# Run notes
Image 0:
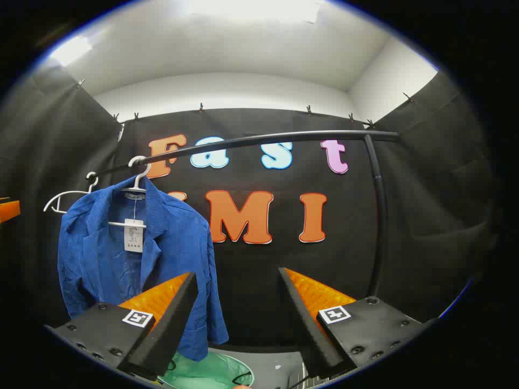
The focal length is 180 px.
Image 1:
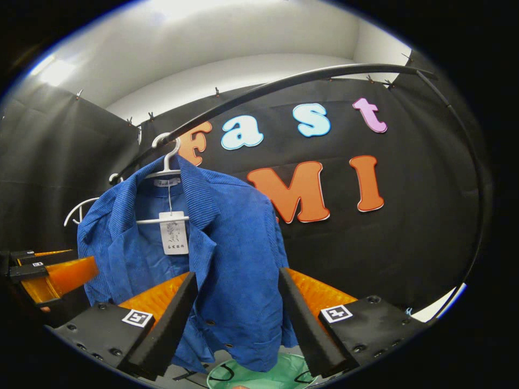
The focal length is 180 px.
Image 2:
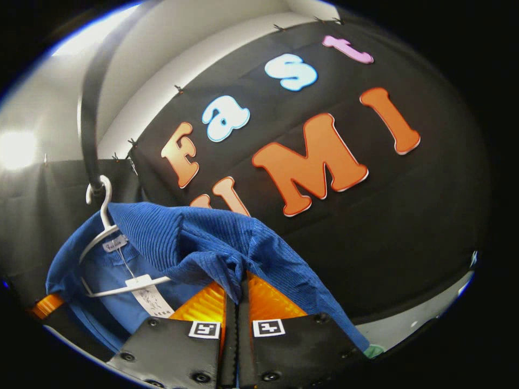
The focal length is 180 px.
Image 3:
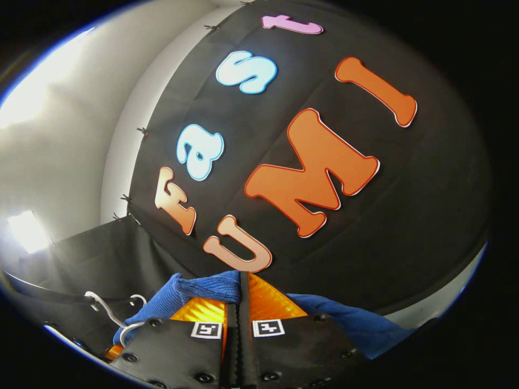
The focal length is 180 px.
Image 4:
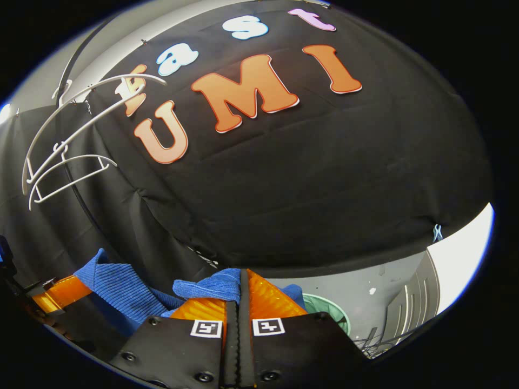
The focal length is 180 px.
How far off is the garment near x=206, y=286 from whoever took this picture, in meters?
0.103
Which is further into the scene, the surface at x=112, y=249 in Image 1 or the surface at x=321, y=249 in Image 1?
surface at x=321, y=249 in Image 1
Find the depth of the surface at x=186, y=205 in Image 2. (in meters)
0.819
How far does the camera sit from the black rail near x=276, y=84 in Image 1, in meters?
0.203
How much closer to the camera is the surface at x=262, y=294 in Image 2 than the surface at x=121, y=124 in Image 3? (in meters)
1.470
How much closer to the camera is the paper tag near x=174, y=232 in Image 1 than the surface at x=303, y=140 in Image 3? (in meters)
0.190
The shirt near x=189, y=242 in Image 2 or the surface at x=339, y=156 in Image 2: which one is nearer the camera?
shirt near x=189, y=242 in Image 2
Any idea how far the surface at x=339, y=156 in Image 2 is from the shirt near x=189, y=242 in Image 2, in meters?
0.604
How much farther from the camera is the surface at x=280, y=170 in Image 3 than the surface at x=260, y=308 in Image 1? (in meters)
0.291
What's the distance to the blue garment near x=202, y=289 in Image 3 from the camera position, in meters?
0.096
